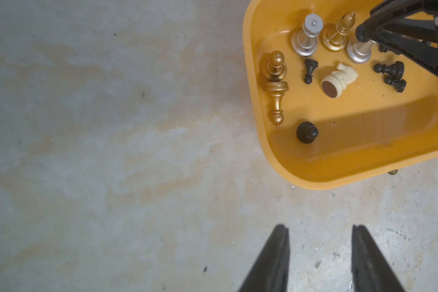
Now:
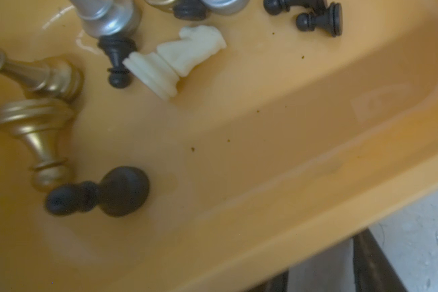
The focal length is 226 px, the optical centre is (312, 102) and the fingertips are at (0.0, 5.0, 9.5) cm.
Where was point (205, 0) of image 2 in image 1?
[353, 57]
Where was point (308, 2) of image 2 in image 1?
[394, 75]
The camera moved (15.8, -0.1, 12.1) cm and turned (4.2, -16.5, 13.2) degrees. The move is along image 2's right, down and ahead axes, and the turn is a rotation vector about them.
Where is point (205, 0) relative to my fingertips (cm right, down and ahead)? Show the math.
In image 1: (353, 57)
Lens distortion: small
Corrected for the turn = (353, 57) rotated by (-4.2, 16.5, -13.2) degrees = (413, 54)
Shift in x = 413 - 205 = 208 px
Pixels from centre = 413 - 312 = 101 px
Depth = (focal length * move right - pixels from centre * move ahead) / shift = (226 * 15.8 - 101 * 12.1) / 208 = (3570.8 - 1222.1) / 208 = 2348.7 / 208 = 11.3 cm
Right of the camera: about -5.3 cm
Down from the camera: about -4.8 cm
Offset = (right, down, depth) - fingertips = (-5.3, -4.8, 11.3) - (0.0, 5.0, 9.5) = (-5.3, -9.8, 1.8) cm
Between the fingers? no
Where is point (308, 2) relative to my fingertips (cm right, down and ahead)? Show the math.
In image 1: (394, 75)
Lens distortion: small
Corrected for the turn = (394, 75) rotated by (-4.2, 16.5, -13.2) degrees = (469, 60)
Shift in x = 469 - 308 = 161 px
Pixels from centre = 469 - 312 = 157 px
Depth = (focal length * move right - pixels from centre * move ahead) / shift = (226 * 15.8 - 157 * 12.1) / 161 = (3570.8 - 1899.7) / 161 = 1671.1 / 161 = 10.4 cm
Right of the camera: about -0.2 cm
Down from the camera: about -4.3 cm
Offset = (right, down, depth) - fingertips = (-0.2, -4.3, 10.4) - (0.0, 5.0, 9.5) = (-0.2, -9.3, 0.9) cm
Between the fingers? no
